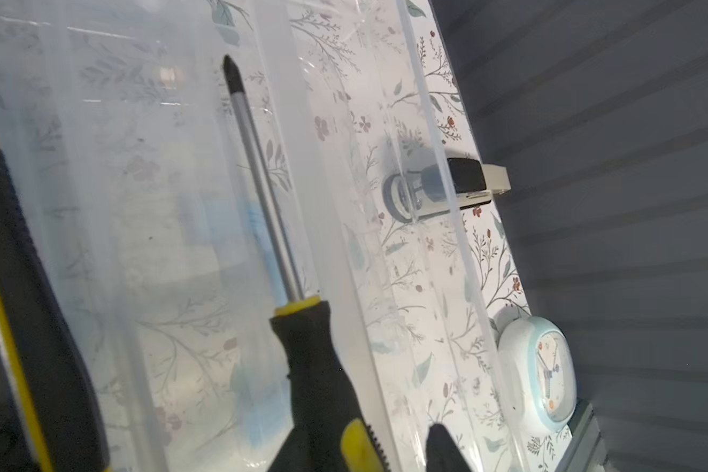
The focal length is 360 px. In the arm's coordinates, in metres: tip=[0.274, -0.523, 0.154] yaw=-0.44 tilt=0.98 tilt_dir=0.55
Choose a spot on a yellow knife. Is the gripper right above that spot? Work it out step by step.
Yellow knife: pixel (18, 320)
Spot straight below the gripper: (356, 447)
Offset right in the image ≈ -0.075 m
Offset up in the image ≈ 0.030 m
Image right, in the arm's axes = (cos(yaw), sin(yaw)) = (cos(-0.44), sin(-0.44)) = (0.905, -0.426)
Image up, in the arm's axes = (-sin(yaw), cos(yaw)) = (0.426, 0.905)
Move = offset right × image right + offset up × image up = -0.075 × (0.905, -0.426) + 0.030 × (0.426, 0.905) = (-0.055, 0.059) m
Goal = tip + move = (0.274, -0.523) + (-0.055, 0.059) = (0.219, -0.464) m
Distance to move = √((-0.055)² + 0.059²) = 0.081 m
Lined up (within 0.02 m)? 0.081 ≥ 0.02, so no
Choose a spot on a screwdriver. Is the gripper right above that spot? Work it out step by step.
Screwdriver: pixel (315, 364)
Spot straight below the gripper: (356, 447)
Offset right in the image ≈ -0.009 m
Offset up in the image ≈ 0.020 m
Image right, in the arm's axes = (cos(yaw), sin(yaw)) = (cos(-0.44), sin(-0.44)) = (0.905, -0.426)
Image up, in the arm's axes = (-sin(yaw), cos(yaw)) = (0.426, 0.905)
Move = offset right × image right + offset up × image up = -0.009 × (0.905, -0.426) + 0.020 × (0.426, 0.905) = (0.000, 0.022) m
Goal = tip + move = (0.274, -0.523) + (0.000, 0.022) = (0.274, -0.501) m
Distance to move = √(0.000² + 0.022²) = 0.022 m
Lined up (within 0.02 m)? 0.022 ≥ 0.02, so no
